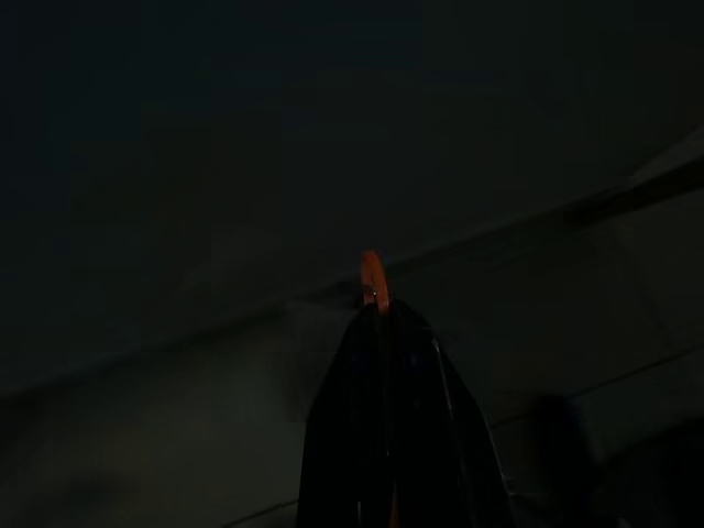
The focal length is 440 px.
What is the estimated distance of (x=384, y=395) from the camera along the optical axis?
0.076 m

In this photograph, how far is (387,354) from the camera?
0.084 meters
